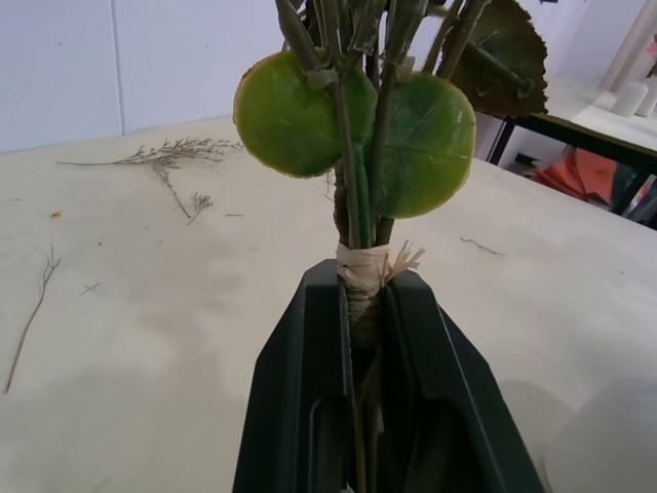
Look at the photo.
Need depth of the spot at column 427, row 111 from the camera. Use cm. It's 7.8 cm away.
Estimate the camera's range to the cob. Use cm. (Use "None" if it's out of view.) None
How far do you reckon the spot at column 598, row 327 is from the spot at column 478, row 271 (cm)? About 12.4 cm apart.
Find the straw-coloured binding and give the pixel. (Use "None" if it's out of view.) column 362, row 270
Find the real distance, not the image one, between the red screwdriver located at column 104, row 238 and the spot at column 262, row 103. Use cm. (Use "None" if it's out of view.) None
